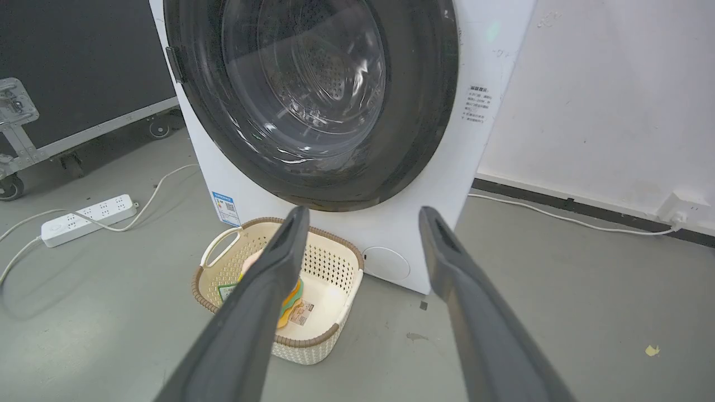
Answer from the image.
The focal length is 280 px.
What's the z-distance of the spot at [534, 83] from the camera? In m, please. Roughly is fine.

approximately 0.76 meters

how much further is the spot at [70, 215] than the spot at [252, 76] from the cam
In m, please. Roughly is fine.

approximately 0.27 meters

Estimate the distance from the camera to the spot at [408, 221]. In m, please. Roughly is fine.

approximately 0.53 meters

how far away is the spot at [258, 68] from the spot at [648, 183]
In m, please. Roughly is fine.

approximately 1.14 meters

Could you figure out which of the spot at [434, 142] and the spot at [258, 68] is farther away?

the spot at [258, 68]

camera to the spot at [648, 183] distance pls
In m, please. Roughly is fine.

approximately 0.80 meters

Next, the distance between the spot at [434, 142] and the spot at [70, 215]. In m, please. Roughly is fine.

approximately 1.08 meters

